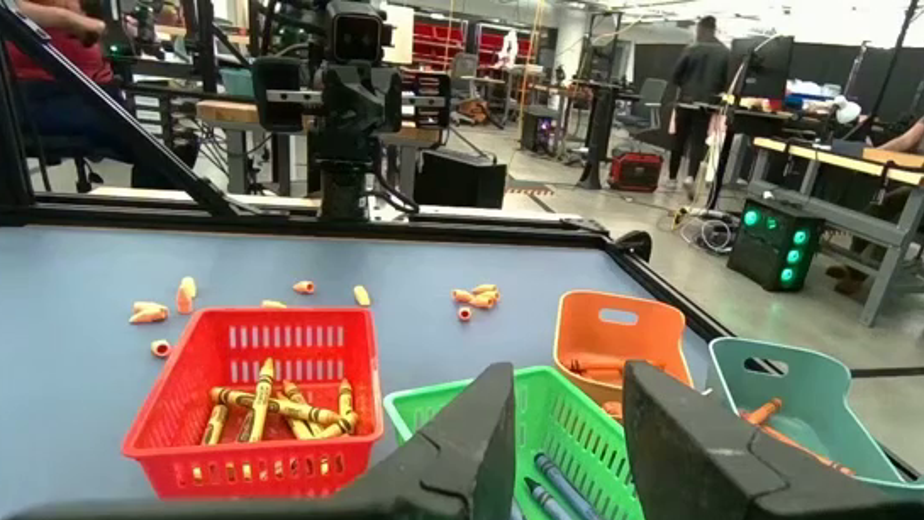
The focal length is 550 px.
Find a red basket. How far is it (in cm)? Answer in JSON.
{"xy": [316, 339], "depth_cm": 38.8}
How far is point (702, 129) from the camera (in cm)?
470.9
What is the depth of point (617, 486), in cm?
29.4
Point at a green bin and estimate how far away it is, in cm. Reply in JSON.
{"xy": [563, 429], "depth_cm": 33.5}
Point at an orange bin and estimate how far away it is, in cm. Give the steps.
Pixel: (616, 329)
Edges: (555, 352), (680, 336)
Span in pixels = sqrt((680 - 555)**2 + (352 - 336)**2) = 126 px
Physical span ~ 10.3 cm
Distance from the camera = focal length * physical span / span in pixels = 550 * 10.3 / 126 = 45.0 cm
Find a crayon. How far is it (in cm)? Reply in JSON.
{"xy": [545, 464], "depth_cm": 33.3}
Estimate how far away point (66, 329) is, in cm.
43.0
